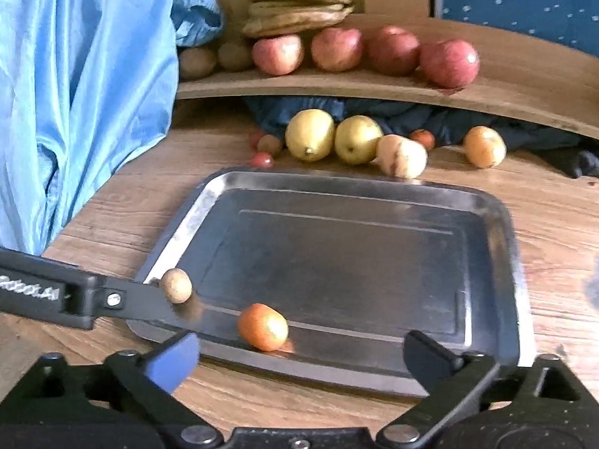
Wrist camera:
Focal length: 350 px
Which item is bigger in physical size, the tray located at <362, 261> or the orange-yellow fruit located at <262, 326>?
tray
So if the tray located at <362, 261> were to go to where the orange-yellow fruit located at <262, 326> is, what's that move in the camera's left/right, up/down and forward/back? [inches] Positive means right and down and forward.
(-2.9, 1.6, -2.2)
